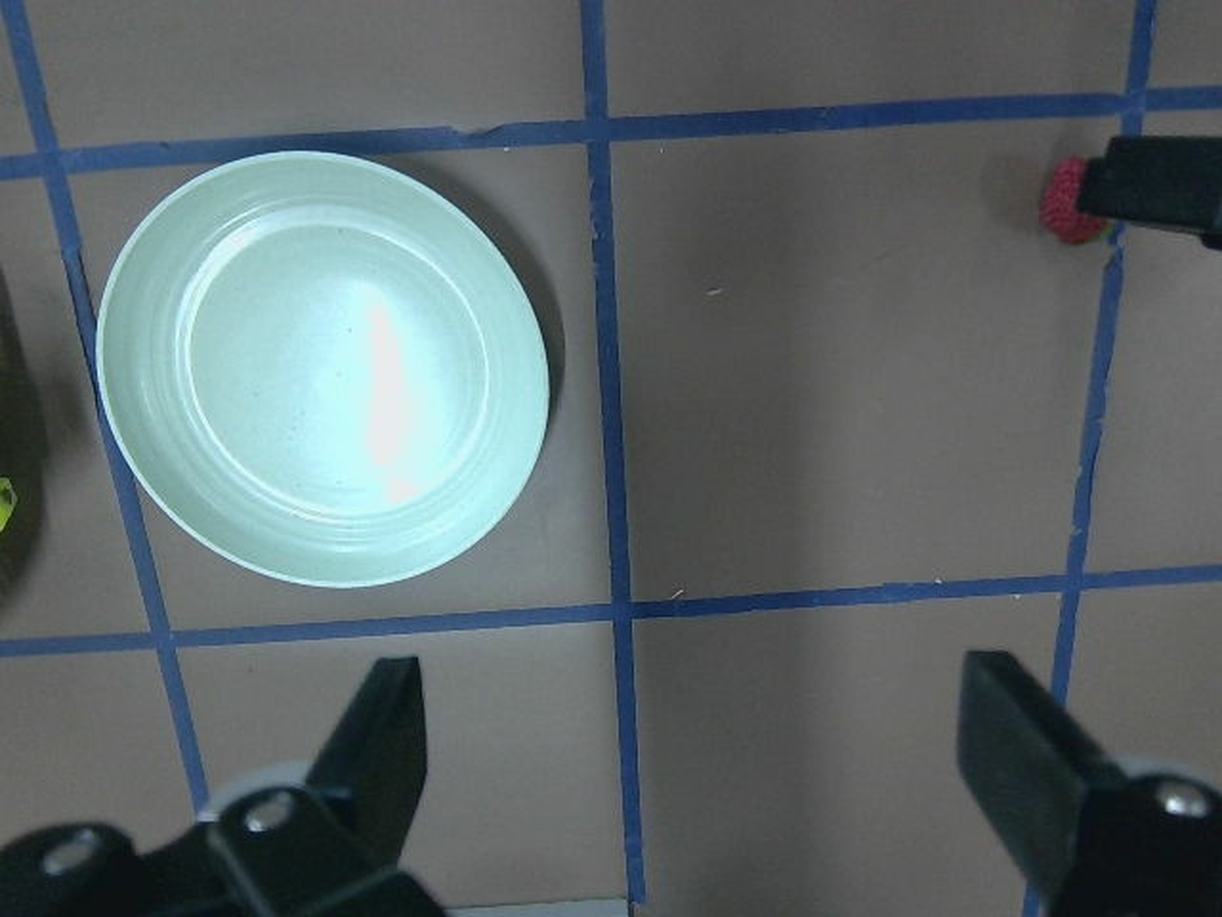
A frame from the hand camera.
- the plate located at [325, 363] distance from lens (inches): 16.4
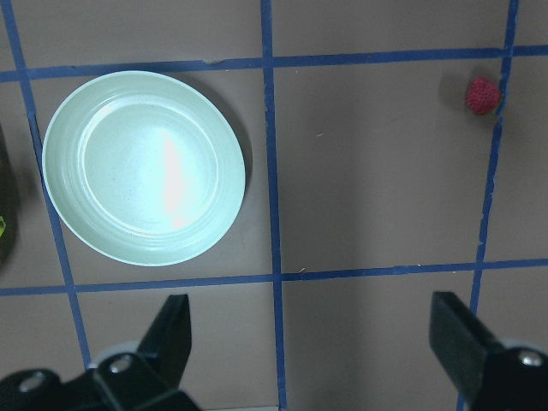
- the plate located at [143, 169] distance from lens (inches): 16.5
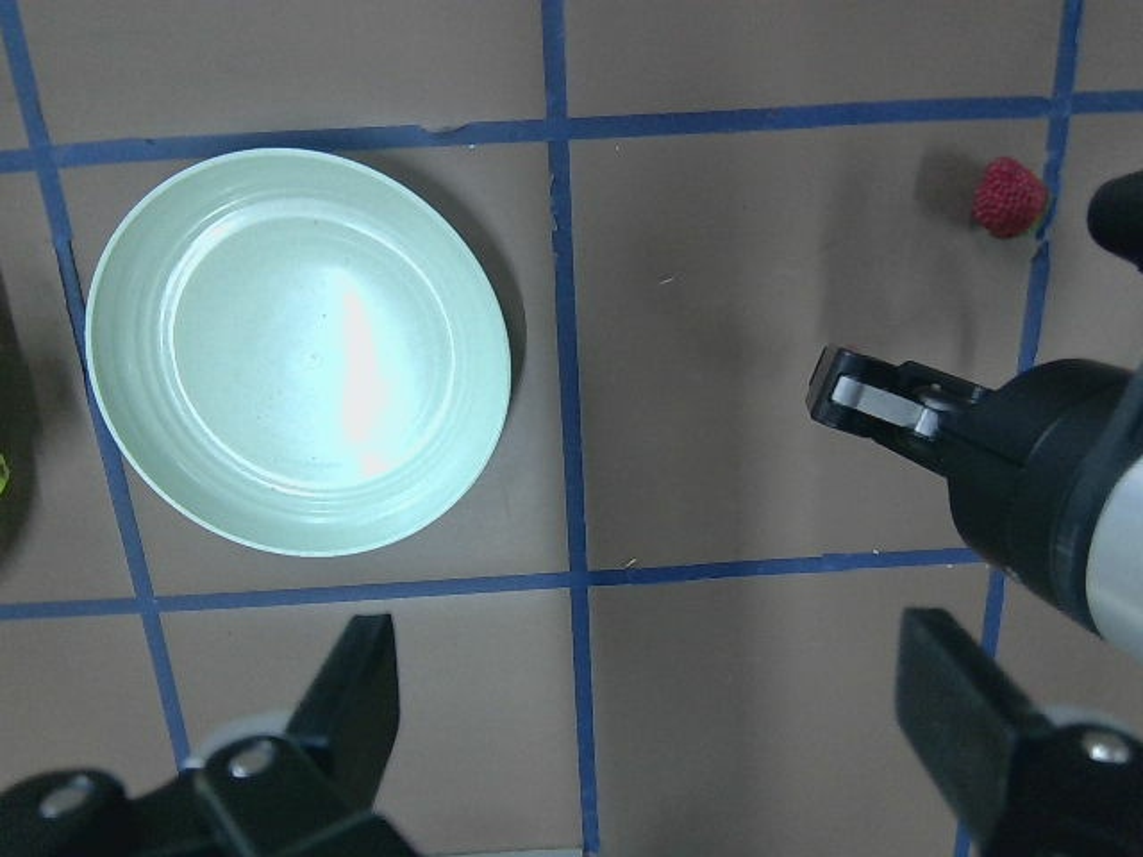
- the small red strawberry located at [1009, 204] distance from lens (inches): 15.1
